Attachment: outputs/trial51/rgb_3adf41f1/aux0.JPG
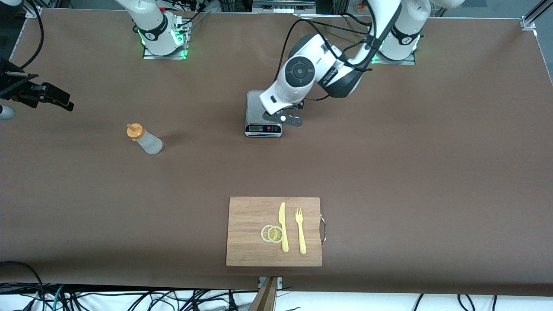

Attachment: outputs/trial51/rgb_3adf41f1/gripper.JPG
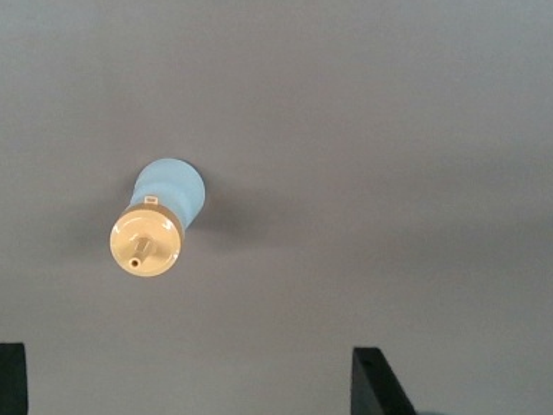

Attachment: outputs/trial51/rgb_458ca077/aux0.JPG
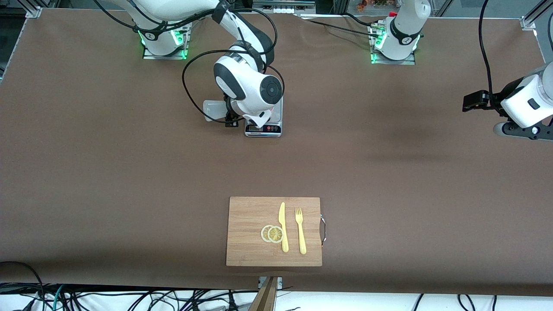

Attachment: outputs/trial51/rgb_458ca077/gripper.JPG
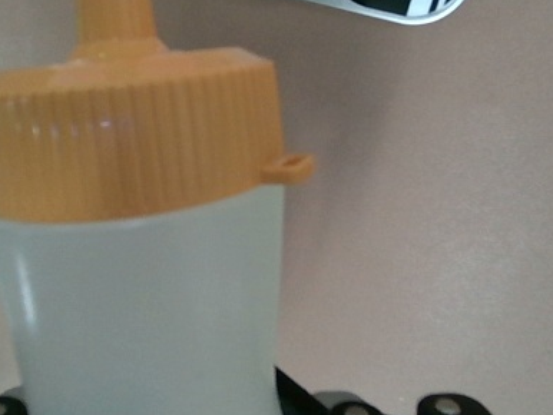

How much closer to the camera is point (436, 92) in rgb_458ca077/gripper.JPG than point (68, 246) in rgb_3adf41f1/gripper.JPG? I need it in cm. 32.8 centimetres.
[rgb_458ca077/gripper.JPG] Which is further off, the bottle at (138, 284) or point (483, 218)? Point (483, 218).
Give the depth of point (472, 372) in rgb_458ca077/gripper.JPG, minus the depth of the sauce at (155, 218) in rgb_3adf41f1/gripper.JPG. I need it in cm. -5.9 centimetres.
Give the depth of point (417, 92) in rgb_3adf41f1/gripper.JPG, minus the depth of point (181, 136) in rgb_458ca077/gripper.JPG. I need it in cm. 47.7 centimetres.
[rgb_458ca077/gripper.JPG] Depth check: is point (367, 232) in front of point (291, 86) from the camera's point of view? No.
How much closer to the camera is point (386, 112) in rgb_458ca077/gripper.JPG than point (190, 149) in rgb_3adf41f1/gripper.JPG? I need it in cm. 29.5 centimetres.
